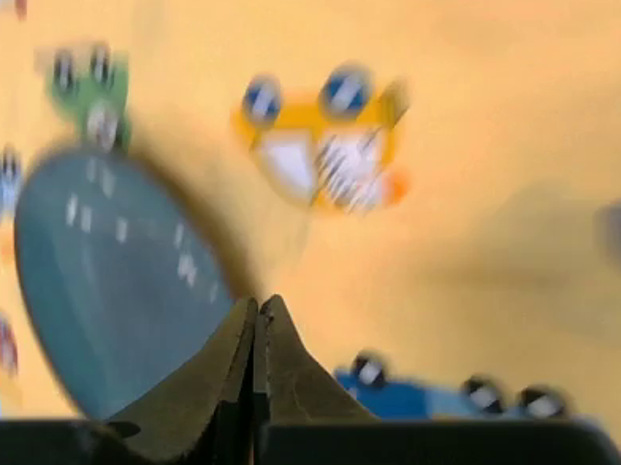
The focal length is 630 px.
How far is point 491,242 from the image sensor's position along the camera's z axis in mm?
239

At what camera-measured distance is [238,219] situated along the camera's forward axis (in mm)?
313

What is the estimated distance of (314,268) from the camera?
0.961 ft

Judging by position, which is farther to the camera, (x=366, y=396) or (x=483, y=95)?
(x=366, y=396)

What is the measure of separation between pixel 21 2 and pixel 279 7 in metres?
0.202

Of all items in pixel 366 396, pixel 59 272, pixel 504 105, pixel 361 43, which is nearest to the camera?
pixel 504 105

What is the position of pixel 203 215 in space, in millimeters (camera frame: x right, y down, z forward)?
(-56, -9, 327)

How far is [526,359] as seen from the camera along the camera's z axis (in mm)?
245

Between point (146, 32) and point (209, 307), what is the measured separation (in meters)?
0.146

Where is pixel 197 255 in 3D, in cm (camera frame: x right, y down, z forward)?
(-5.9, 1.2, 32.4)

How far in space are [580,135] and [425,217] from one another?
0.066 metres

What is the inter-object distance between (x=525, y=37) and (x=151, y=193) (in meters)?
0.198

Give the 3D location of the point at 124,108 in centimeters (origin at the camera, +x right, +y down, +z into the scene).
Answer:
(-10.3, -6.9, 34.1)

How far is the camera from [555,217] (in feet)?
0.732

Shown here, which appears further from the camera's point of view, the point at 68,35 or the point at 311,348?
the point at 68,35

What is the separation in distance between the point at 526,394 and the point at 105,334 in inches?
10.64

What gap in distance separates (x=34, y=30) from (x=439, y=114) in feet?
0.882

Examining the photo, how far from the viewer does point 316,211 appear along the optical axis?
0.283m

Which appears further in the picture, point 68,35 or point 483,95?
point 68,35

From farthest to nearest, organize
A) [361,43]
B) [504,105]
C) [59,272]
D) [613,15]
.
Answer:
[59,272] > [361,43] > [504,105] > [613,15]

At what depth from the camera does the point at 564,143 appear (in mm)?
214

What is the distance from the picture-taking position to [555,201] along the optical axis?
222 millimetres

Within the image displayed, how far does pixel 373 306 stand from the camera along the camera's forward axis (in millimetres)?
279
